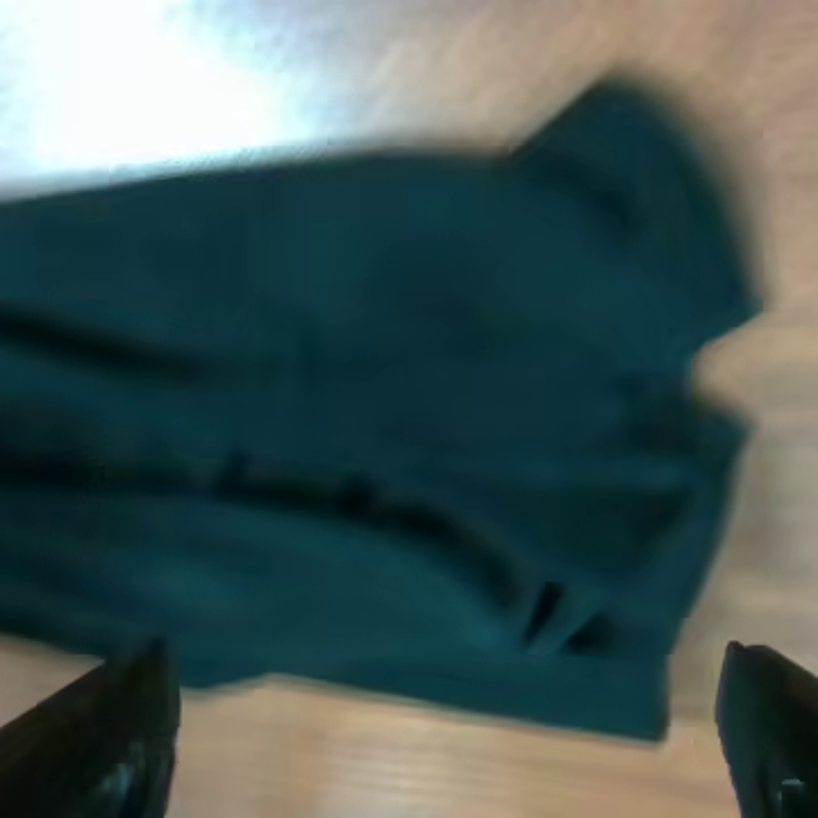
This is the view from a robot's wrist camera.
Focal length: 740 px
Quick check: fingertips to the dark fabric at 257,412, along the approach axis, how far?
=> Around 165 millimetres
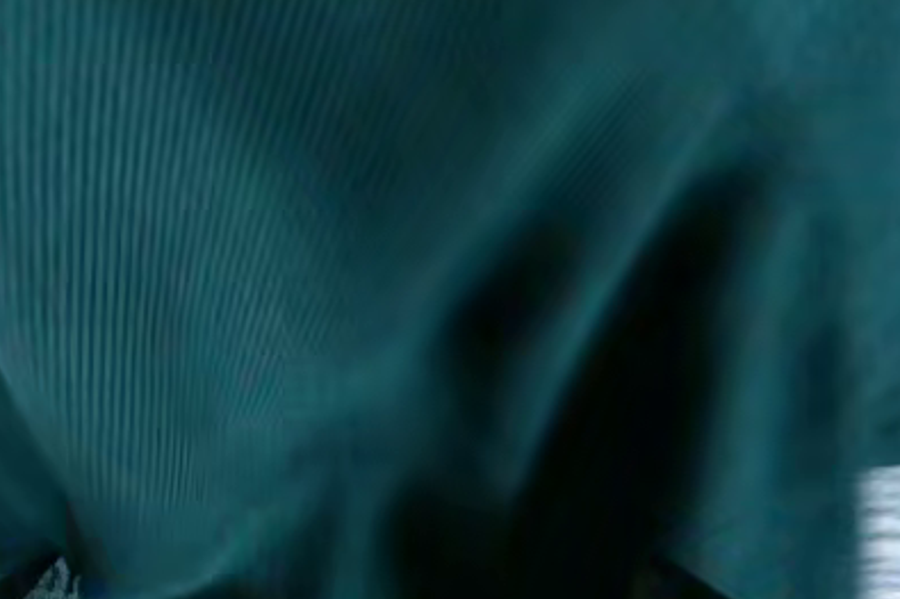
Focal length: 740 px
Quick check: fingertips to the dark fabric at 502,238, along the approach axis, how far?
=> Around 29 millimetres
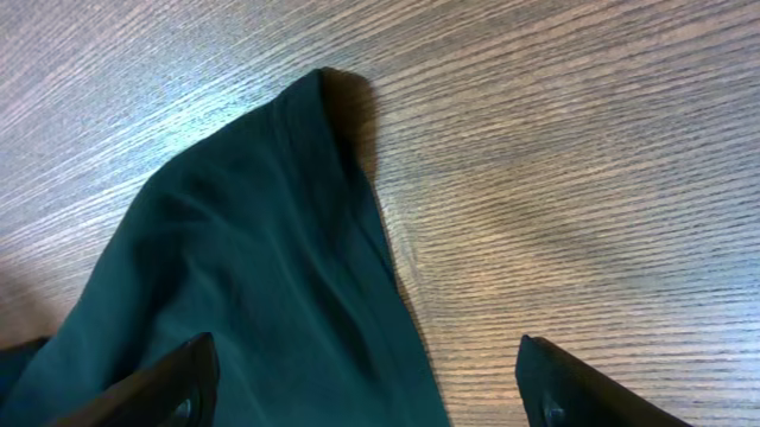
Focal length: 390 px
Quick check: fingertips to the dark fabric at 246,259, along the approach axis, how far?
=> Around 92 millimetres
